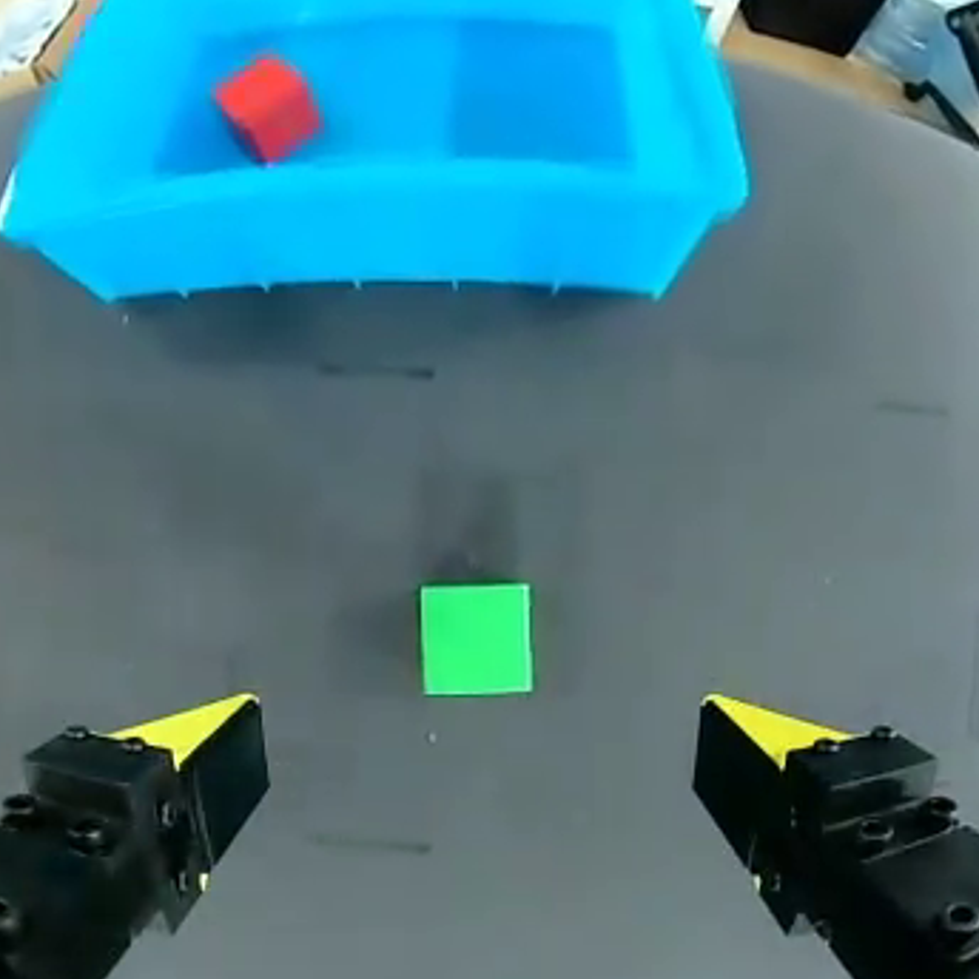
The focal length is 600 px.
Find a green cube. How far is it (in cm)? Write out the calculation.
Position in the image: (476, 636)
Edge pixels: (419, 640), (530, 640)
Size in pixels = 530 - 419 = 111 px
Actual size ≈ 2.9 cm
Distance = focal length · actual size / size in pixels = 600 · 2.9 / 111 = 15.7 cm
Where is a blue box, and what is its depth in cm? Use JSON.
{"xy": [374, 260], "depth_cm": 17.8}
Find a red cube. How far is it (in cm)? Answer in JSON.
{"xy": [271, 106], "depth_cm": 17.2}
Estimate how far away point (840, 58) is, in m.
1.103
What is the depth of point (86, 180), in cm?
16.0
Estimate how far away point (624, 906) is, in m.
0.171
